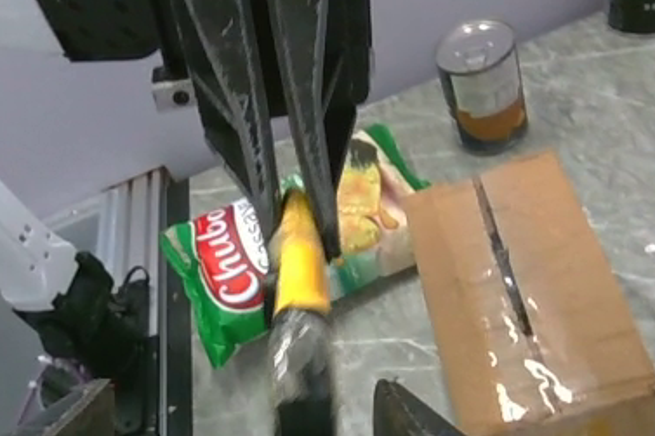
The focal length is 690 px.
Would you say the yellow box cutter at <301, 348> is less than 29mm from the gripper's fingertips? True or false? false
